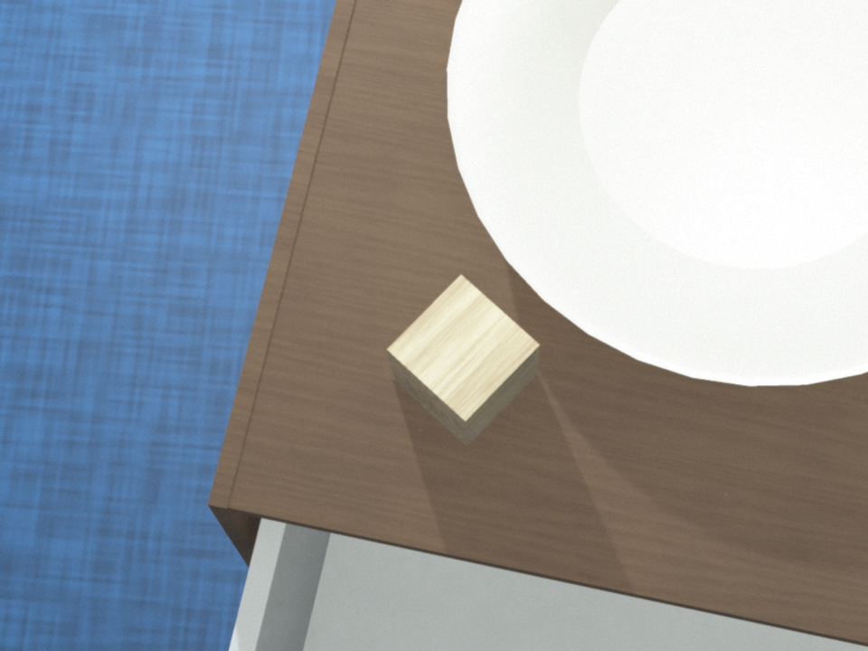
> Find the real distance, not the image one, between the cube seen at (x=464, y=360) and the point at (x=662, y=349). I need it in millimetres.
60
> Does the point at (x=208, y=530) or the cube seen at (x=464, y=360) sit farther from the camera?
point at (x=208, y=530)
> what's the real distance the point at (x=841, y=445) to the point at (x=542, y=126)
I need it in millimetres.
133
